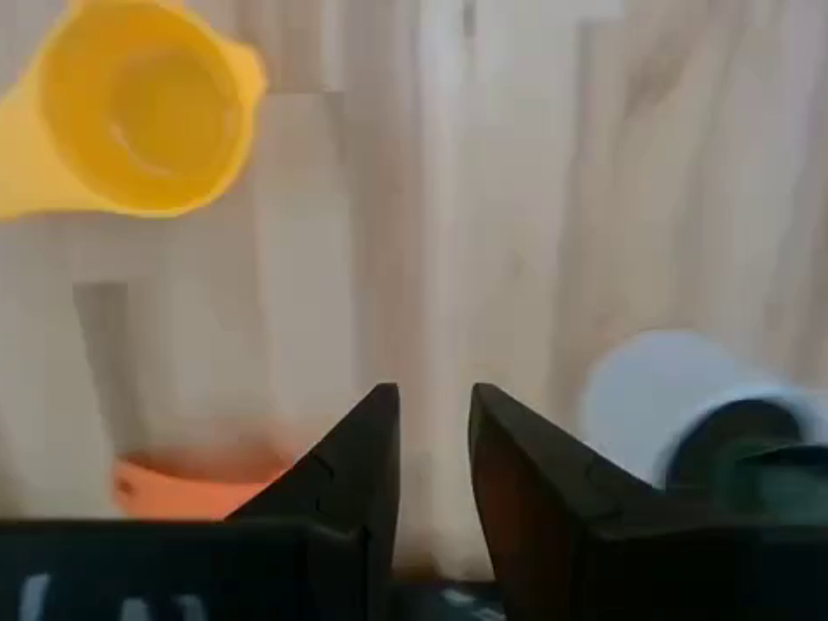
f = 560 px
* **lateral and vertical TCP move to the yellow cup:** Left: 12.4 cm / up: 4.6 cm
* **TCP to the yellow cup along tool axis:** 15.3 cm
